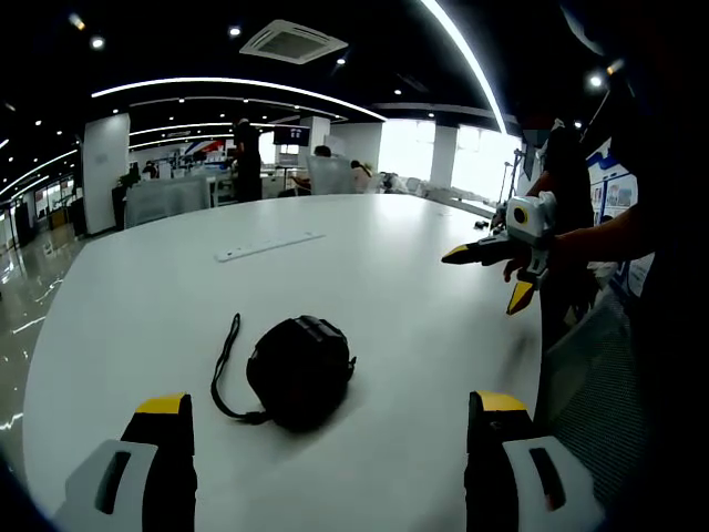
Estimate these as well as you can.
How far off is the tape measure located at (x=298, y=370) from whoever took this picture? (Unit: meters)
0.15 m
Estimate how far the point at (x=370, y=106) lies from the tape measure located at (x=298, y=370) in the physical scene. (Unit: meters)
7.03 m
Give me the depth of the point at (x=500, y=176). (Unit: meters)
3.99 m
